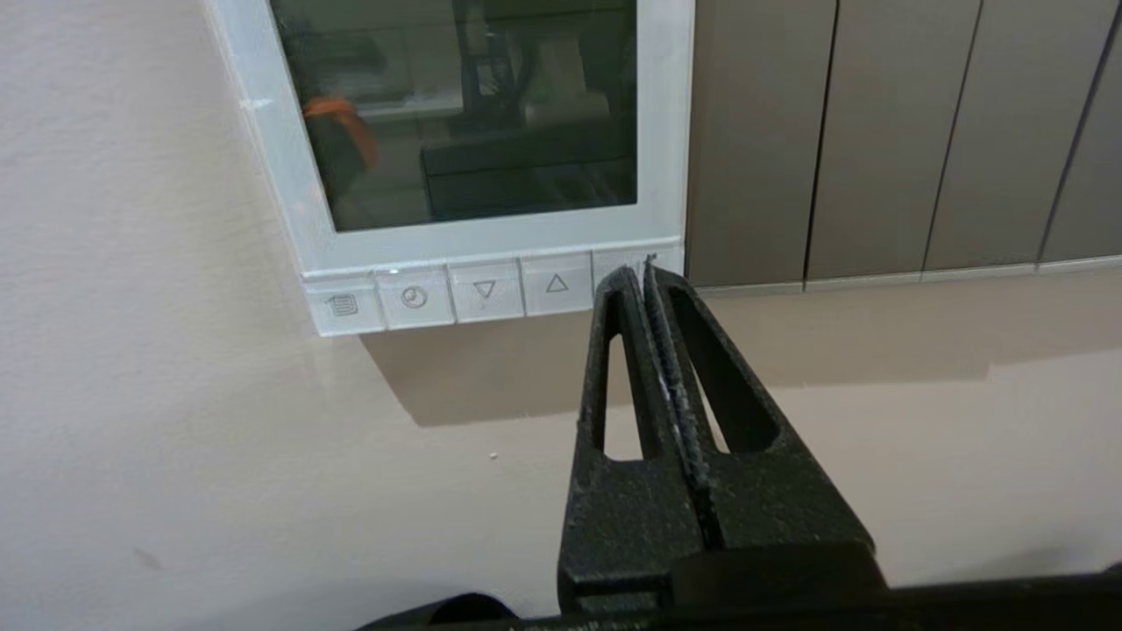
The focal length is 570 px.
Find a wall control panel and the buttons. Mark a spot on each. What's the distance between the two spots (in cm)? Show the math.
Wall control panel: pixel (306, 192), depth: about 11.0 cm
Buttons: pixel (492, 292), depth: about 12.4 cm
Gap in the image plane: about 3.9 cm
Depth gap = 12.4 - 11.0 = 1.4 cm
Distance = sqrt(gap in the image plane^2 + depth gap^2) = sqrt(3.9^2 + 1.4^2) = 4.1 cm
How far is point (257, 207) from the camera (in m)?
0.13
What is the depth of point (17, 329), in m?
0.14
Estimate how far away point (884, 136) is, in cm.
11.5
